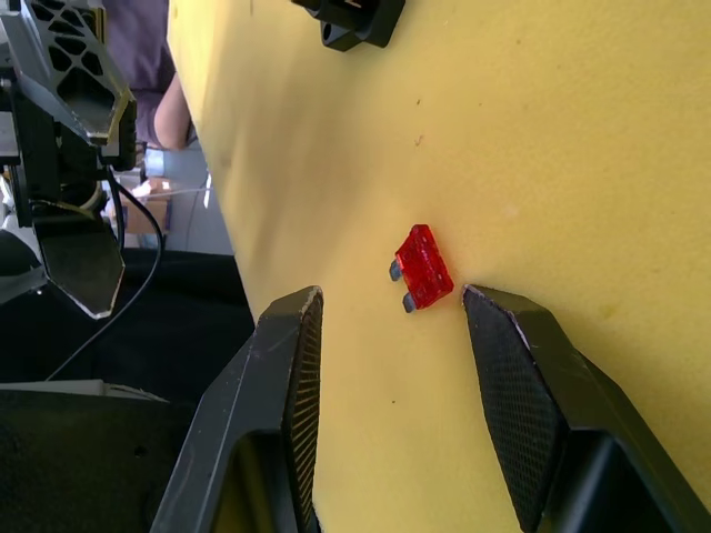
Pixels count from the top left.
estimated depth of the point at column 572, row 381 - 63 mm.
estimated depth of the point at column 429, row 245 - 113 mm.
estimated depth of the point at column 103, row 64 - 122 mm.
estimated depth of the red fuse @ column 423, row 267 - 113 mm.
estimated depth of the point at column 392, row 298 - 129 mm.
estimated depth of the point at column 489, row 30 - 100 mm.
